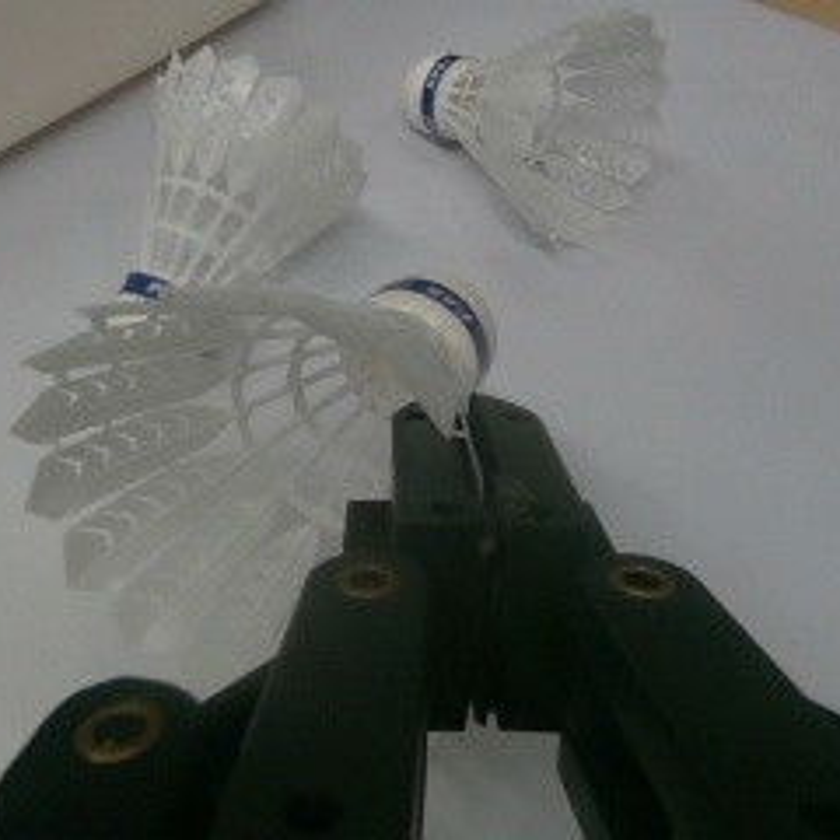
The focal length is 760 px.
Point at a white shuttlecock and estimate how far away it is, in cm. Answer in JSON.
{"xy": [547, 113], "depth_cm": 19.8}
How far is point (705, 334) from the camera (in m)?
0.22
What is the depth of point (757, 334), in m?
0.22
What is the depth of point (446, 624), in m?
0.08
